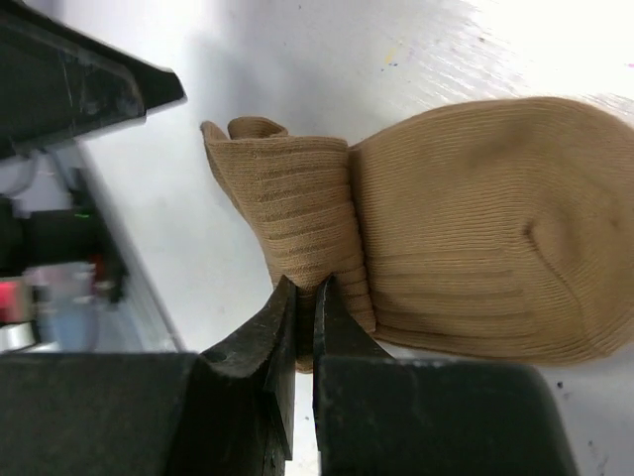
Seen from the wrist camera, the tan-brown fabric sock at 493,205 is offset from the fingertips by 5 cm right.
